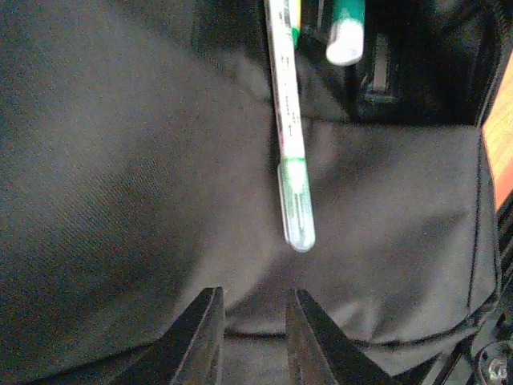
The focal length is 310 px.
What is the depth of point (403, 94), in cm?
18.1
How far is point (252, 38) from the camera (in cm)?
15.3
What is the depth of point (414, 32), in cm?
17.7
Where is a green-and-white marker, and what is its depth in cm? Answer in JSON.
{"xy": [345, 36], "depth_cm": 17.1}
